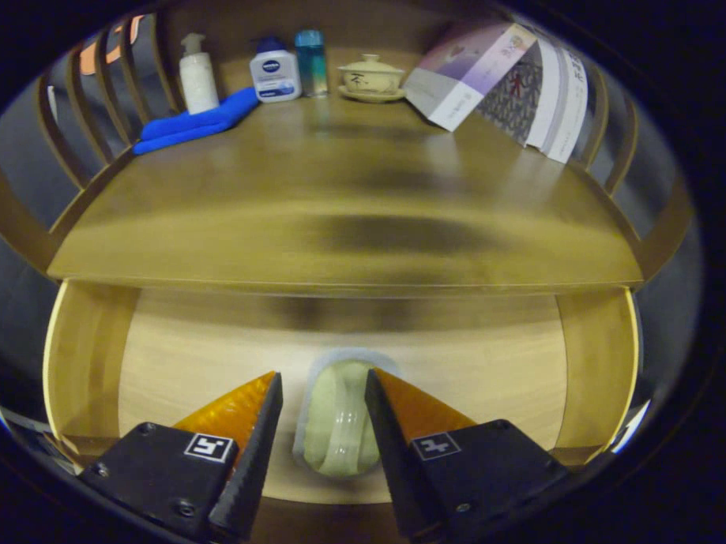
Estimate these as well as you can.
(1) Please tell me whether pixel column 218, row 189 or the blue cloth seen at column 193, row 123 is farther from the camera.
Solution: The blue cloth seen at column 193, row 123
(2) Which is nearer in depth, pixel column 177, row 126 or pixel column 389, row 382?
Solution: Pixel column 389, row 382
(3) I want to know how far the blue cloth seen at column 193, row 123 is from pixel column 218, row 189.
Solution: 0.156 meters
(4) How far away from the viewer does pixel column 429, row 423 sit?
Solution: 0.082 meters
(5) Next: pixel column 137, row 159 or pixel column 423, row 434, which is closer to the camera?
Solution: Pixel column 423, row 434
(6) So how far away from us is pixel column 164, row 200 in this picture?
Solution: 0.132 meters
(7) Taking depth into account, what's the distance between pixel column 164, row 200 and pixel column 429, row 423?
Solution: 0.217 meters
